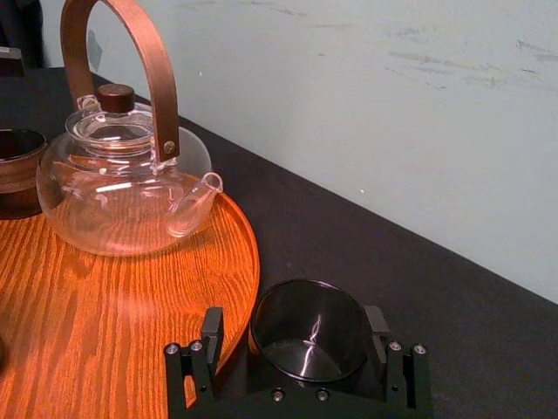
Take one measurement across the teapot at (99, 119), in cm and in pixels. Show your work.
Actual span ≈ 18.6 cm
Edge pixels: (61, 30), (155, 250)
Apparent span = √((155 - 61)² + (250 - 30)²) = 239 px
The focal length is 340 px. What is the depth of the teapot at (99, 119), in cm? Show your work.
Depth = focal length · actual span / apparent span = 340 · 18.6 / 239 = 26.5 cm
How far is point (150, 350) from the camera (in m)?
0.220
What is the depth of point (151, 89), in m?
0.222
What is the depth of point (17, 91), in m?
0.599
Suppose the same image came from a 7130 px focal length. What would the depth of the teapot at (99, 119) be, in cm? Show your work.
Depth = focal length · actual span / apparent span = 7130 · 18.6 / 239 = 554.9 cm
